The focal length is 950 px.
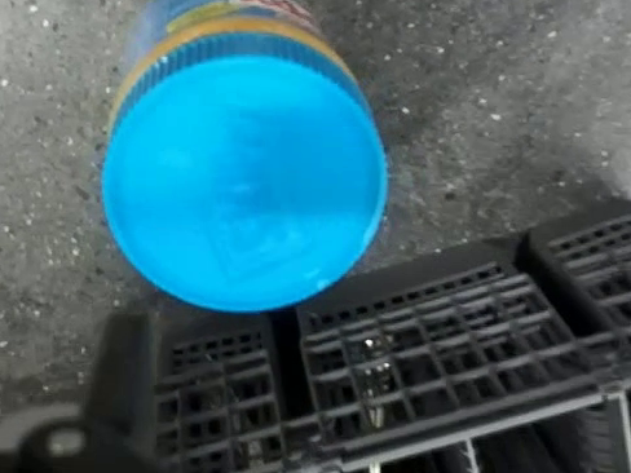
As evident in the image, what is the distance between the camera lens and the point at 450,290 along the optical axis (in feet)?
1.203

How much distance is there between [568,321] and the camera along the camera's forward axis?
1.115 ft

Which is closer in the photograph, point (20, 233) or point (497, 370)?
point (497, 370)

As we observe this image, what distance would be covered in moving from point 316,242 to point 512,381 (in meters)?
0.103

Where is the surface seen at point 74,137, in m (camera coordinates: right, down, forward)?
(-0.092, -0.038, 0.355)

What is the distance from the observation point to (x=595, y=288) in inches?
13.29

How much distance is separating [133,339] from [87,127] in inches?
8.98

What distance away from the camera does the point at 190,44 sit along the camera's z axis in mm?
230

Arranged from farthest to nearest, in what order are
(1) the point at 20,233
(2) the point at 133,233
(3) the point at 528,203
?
1. (3) the point at 528,203
2. (1) the point at 20,233
3. (2) the point at 133,233

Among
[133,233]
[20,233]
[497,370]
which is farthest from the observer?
[20,233]

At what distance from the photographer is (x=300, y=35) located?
0.812ft

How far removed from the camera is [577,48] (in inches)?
14.53

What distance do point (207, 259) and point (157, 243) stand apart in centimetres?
1.3

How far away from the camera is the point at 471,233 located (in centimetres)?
39.6

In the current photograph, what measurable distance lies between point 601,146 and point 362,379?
0.143 metres

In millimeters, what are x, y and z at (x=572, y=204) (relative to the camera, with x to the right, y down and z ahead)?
(103, -13, 396)

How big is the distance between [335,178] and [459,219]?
0.557 ft

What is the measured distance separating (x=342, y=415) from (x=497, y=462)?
9.0 cm

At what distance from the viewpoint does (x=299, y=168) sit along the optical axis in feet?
0.746

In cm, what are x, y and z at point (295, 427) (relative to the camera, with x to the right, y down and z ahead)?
(-0.7, 6.2, 30.6)

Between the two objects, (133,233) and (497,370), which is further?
(497,370)

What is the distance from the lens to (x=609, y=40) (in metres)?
0.369
